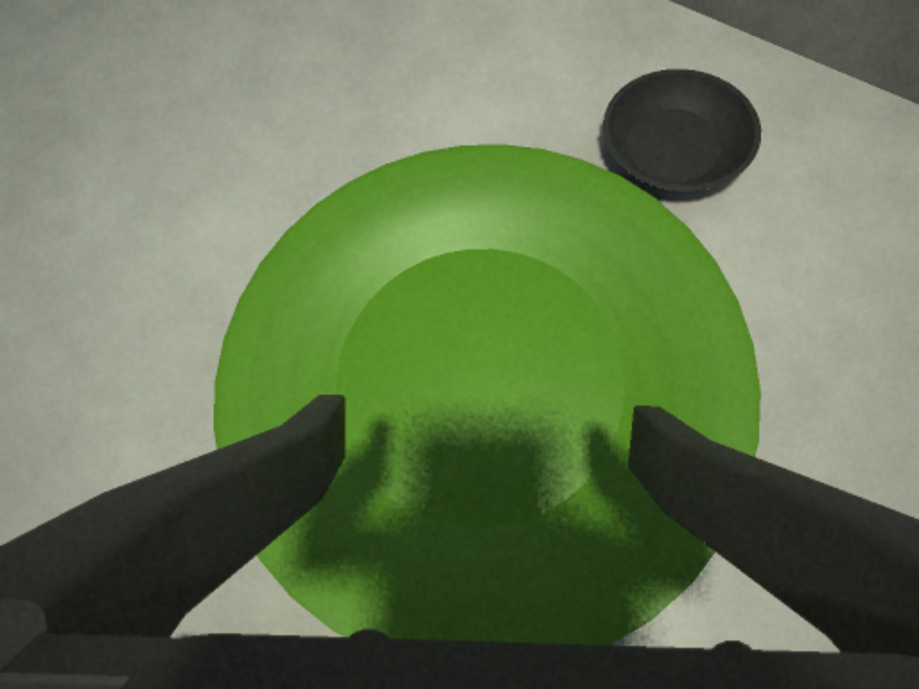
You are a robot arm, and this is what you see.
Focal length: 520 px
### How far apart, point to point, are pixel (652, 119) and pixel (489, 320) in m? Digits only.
0.148

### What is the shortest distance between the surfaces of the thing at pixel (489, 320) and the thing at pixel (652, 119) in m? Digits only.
0.010

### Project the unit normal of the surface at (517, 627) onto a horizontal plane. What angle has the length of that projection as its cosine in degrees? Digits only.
67

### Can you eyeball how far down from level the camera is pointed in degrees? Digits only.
70

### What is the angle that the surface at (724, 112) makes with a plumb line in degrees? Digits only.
46

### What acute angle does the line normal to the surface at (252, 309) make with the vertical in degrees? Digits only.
22

